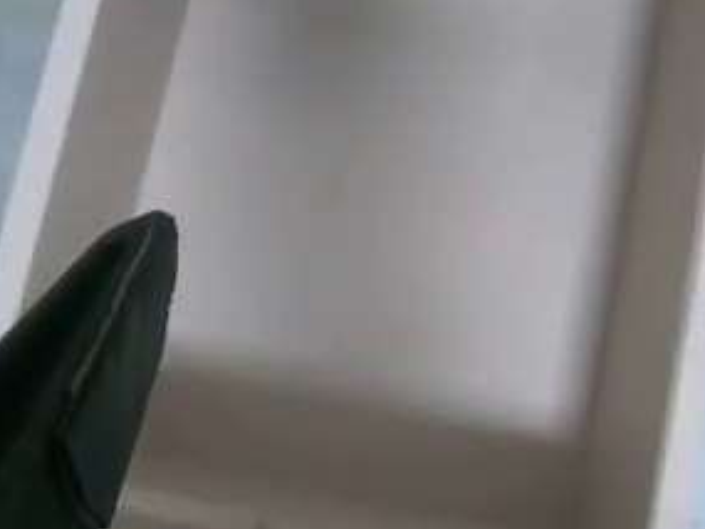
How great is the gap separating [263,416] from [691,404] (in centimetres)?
26.5

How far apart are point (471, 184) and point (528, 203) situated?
0.135 feet

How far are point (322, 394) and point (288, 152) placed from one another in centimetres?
16.3

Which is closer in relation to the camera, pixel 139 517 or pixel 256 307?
pixel 139 517

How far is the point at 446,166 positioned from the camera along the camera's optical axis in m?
0.549

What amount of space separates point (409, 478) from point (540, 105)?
268 millimetres

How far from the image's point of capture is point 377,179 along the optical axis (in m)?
0.548

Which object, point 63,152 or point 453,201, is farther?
point 453,201

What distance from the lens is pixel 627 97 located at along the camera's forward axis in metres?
0.551

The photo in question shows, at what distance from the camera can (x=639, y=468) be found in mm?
417

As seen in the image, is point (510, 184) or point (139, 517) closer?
point (139, 517)

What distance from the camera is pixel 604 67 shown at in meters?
0.553

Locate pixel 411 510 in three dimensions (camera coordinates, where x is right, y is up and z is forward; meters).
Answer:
(0.038, -0.156, 0.512)

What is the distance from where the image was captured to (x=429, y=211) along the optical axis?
0.545 m

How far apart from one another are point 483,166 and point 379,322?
12.8 cm

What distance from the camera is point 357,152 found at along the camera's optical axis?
55.0cm

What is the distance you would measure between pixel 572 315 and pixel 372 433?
15.4 cm

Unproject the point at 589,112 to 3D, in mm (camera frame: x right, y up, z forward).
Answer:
(166, 106, 550)

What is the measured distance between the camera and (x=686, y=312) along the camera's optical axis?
40.4 cm

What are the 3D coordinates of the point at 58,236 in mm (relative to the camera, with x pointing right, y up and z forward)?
(-145, 14, 416)

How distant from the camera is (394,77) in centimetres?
55.5
